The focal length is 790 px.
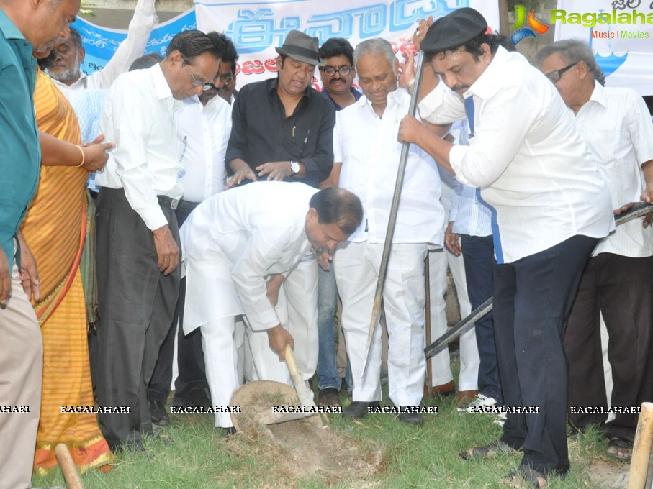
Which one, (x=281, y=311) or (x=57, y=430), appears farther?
(x=281, y=311)

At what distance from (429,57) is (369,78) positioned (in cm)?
125

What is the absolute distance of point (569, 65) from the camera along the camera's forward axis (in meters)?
4.03

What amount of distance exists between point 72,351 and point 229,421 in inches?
34.4

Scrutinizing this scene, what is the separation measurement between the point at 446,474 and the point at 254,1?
4.30 metres

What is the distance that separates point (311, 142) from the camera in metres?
4.98

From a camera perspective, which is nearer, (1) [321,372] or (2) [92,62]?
(1) [321,372]

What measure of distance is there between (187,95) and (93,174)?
3.03ft

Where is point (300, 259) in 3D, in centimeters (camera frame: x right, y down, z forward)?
(-15, 9, 453)

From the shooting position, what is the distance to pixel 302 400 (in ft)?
13.5

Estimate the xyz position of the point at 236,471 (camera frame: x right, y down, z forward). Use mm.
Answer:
(-409, 1032, 3597)

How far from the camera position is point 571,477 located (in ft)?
10.8

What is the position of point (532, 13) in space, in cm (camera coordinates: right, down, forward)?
(170, -191, 657)

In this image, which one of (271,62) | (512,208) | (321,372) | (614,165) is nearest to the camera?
(512,208)

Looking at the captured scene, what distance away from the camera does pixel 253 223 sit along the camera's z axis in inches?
162

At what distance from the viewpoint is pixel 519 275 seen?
11.2 ft

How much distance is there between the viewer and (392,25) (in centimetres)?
610

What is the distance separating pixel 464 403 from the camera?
4.83m

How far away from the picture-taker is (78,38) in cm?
486

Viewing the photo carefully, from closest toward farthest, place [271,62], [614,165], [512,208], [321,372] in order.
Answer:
[512,208]
[614,165]
[321,372]
[271,62]

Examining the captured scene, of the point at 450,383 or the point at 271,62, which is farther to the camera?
the point at 271,62

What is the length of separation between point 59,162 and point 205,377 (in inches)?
75.6

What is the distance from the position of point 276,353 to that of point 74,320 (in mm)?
1198
